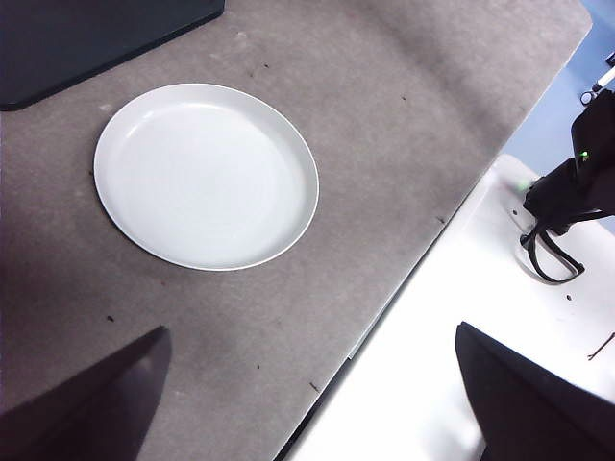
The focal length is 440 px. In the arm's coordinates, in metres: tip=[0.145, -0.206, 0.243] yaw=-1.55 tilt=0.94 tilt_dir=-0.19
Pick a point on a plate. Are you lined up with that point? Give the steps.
Plate: at (206, 177)
Where the gripper would land, going straight down: (229, 434)
Gap right in the picture ≈ -0.043 m
Gap up in the picture ≈ 0.204 m
Picture right, in the arm's axes = (cos(yaw), sin(yaw)) = (cos(-1.55), sin(-1.55)) = (0.021, -1.000)
Picture up, in the arm's axes = (-sin(yaw), cos(yaw)) = (1.000, 0.021)
Move = gap right * picture right + gap up * picture up = -0.043 * (0.021, -1.000) + 0.204 * (1.000, 0.021) = (0.203, 0.047) m
New position = tip + move = (0.145, -0.206) + (0.203, 0.047) = (0.348, -0.159) m
Length of the move = sqrt(0.203^2 + 0.047^2) = 0.208 m
Lined up (within 0.02 m)? 0.208 >= 0.02, so no
